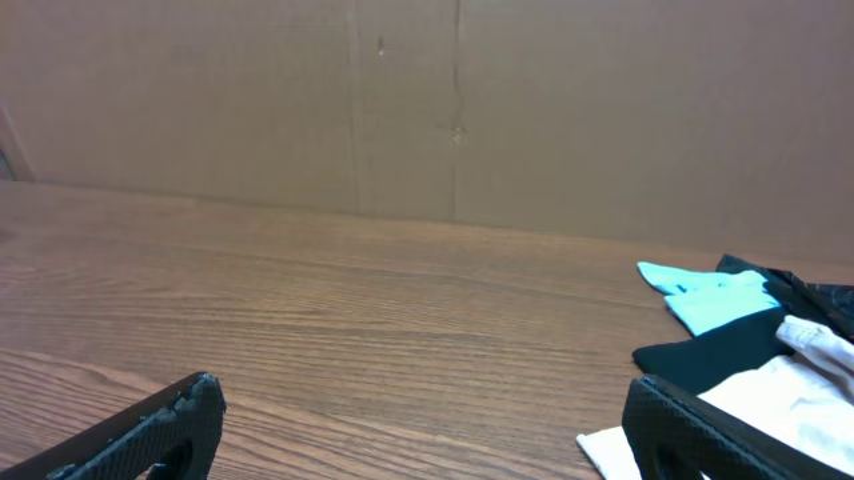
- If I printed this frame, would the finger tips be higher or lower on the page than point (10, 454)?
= higher
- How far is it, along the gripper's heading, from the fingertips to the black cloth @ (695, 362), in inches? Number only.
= 8.4
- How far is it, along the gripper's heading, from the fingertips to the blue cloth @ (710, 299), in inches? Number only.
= 11.8
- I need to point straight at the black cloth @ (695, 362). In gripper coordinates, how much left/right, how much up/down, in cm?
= right: 22.6, then down: 17.2
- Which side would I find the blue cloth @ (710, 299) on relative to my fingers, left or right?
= right
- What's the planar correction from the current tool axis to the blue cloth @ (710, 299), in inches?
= right: 11.3, then down: 6.5
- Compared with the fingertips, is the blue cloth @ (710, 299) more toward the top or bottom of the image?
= top
